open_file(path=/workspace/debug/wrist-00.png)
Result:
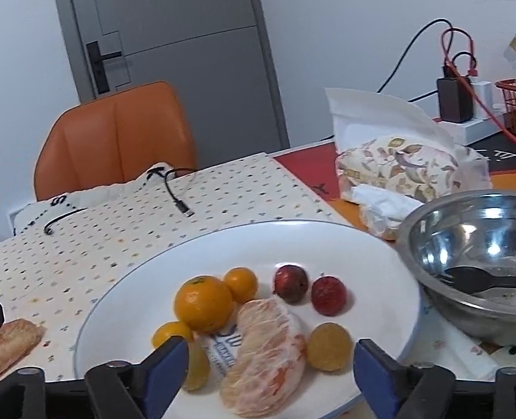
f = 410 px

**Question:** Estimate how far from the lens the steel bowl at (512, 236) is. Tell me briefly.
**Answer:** 245 mm from the camera.

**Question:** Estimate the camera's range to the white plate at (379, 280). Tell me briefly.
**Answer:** That's 241 mm.

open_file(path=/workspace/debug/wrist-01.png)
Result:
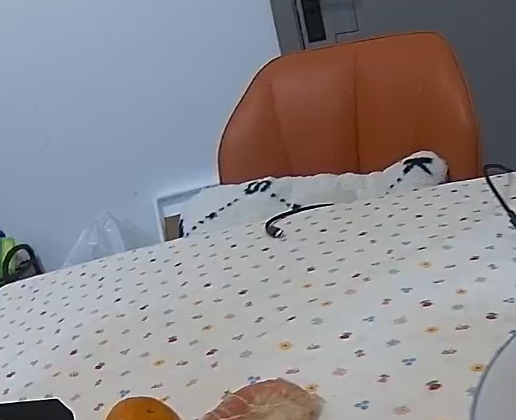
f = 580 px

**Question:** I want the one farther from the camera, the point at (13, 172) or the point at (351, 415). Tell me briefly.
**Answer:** the point at (13, 172)

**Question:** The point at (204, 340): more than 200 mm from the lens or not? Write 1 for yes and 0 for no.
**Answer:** 1

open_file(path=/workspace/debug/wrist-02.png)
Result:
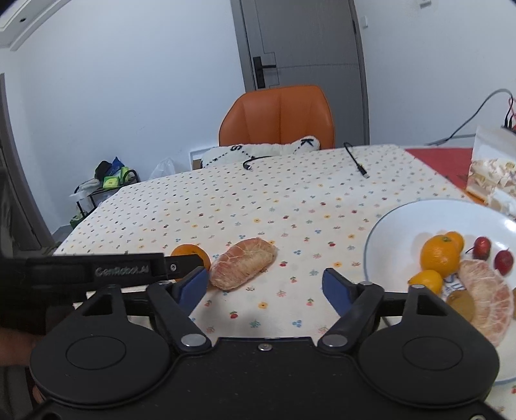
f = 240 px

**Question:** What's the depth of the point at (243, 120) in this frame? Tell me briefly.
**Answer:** It's 939 mm away.

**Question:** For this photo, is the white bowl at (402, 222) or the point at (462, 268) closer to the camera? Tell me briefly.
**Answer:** That would be the point at (462, 268).

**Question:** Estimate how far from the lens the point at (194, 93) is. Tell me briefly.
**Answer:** Around 1521 mm.

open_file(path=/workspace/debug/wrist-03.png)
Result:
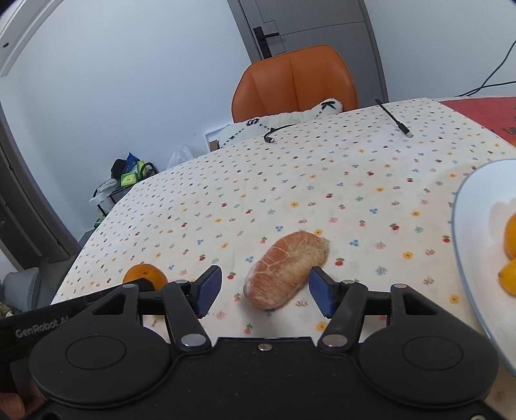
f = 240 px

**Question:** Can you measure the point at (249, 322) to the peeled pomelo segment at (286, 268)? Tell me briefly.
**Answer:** I get 46 mm.

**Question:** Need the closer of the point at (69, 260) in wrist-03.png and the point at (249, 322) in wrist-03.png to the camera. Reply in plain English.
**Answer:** The point at (249, 322) in wrist-03.png, by the look of it.

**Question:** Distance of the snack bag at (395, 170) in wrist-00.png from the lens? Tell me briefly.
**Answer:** Depth: 357 mm.

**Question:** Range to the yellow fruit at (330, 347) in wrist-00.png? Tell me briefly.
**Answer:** 200 mm, roughly.

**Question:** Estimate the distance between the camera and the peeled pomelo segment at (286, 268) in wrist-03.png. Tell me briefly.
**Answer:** That's 162 mm.

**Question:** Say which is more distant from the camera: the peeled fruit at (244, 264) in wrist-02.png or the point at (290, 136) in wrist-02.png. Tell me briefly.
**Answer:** It's the point at (290, 136) in wrist-02.png.

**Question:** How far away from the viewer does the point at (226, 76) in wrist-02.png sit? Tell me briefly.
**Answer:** Close to 1475 mm.

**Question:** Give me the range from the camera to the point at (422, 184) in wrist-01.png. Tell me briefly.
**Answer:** Approximately 836 mm.

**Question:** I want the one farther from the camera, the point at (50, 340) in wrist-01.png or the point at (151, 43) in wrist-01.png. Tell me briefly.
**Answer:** The point at (151, 43) in wrist-01.png, I'd say.

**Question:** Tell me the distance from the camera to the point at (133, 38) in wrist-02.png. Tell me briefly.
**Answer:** 1248 mm.

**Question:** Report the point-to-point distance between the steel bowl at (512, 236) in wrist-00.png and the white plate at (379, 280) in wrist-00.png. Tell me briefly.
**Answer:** I get 105 mm.

